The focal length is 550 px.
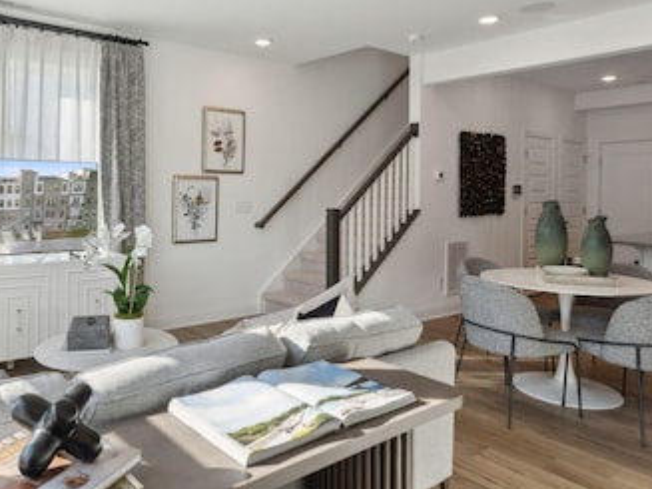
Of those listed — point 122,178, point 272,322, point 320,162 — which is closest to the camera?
point 272,322

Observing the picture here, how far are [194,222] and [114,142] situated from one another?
3.63 ft

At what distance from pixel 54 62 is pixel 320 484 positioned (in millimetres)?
3668

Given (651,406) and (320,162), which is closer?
(651,406)

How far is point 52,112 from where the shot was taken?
3957 mm

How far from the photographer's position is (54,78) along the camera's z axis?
12.9ft

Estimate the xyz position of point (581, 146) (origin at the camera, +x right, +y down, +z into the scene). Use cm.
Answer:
(341, -138, 793)

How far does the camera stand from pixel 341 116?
6.27 meters

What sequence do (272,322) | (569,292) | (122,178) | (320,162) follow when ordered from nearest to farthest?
(272,322) → (569,292) → (122,178) → (320,162)

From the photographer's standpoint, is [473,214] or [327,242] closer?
[327,242]

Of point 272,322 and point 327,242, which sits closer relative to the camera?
point 272,322

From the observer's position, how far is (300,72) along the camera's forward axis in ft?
19.0

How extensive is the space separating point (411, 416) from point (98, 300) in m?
3.35

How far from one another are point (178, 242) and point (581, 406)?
3.29 m

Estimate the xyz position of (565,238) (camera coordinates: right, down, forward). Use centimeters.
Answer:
(151, -6, 379)

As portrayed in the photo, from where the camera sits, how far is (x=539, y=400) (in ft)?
12.1

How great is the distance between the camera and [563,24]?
449cm

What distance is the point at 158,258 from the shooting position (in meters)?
4.79

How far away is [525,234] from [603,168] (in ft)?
6.21

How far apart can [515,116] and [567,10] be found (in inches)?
102

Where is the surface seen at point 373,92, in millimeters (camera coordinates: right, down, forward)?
(541, -1847, 6613)

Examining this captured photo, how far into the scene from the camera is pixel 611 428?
3.34 m

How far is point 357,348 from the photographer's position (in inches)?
79.2
